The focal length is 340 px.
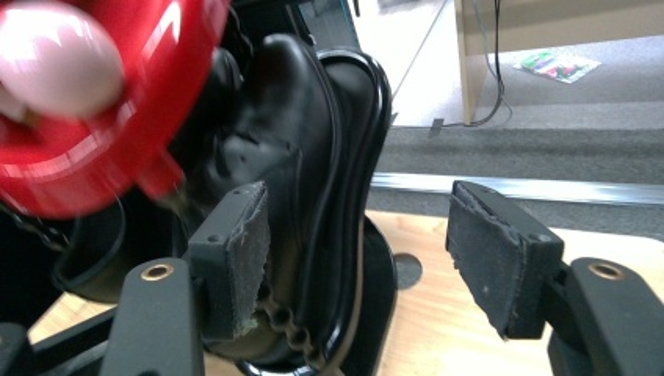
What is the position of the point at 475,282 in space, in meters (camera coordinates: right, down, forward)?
(0.037, 0.024, 0.086)

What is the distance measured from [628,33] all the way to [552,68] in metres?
0.62

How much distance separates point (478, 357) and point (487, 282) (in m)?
0.28

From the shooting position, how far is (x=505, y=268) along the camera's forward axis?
0.07m

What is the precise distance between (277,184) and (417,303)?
9.27 inches

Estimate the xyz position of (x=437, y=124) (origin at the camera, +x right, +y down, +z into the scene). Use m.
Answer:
(0.548, -0.324, 1.749)

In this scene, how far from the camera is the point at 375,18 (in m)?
3.16

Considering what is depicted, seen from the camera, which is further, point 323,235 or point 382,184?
point 382,184

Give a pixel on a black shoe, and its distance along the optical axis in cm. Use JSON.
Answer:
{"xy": [290, 133], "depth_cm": 21.9}

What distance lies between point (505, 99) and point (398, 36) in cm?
128.7

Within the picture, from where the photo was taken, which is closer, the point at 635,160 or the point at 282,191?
the point at 282,191

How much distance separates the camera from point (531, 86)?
1.71 metres

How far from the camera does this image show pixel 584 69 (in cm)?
166.9

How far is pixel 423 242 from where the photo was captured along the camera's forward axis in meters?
0.42

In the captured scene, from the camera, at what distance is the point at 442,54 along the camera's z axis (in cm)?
224.4

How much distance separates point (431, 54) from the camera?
2.30 m

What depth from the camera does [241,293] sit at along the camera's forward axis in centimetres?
7.5

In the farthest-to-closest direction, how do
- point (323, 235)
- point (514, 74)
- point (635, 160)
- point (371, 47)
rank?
point (371, 47)
point (514, 74)
point (635, 160)
point (323, 235)
